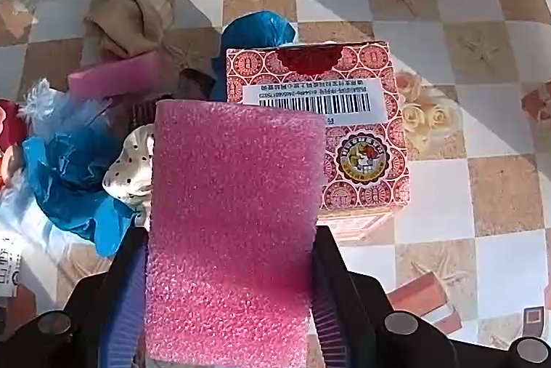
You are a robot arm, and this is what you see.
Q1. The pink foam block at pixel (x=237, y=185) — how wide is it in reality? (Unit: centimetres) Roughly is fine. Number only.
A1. 4

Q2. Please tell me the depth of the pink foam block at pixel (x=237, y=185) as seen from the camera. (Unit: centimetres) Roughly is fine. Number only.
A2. 12

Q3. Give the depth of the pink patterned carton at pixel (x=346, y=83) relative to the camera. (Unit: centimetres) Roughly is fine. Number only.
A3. 19

